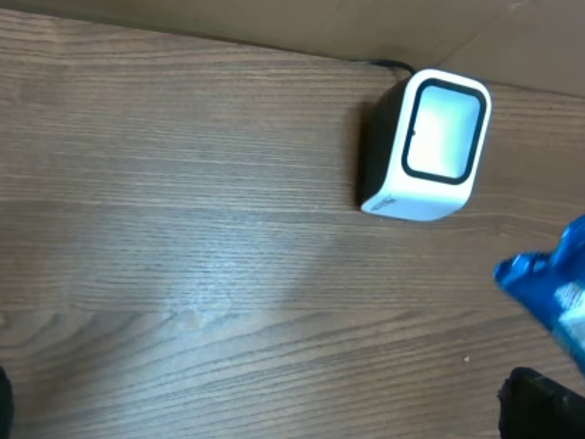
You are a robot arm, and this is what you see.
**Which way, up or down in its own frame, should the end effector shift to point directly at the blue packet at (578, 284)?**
down

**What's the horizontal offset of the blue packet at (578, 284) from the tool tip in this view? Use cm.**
right by 15.6 cm

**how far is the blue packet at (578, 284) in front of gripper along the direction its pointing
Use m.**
~0.114 m

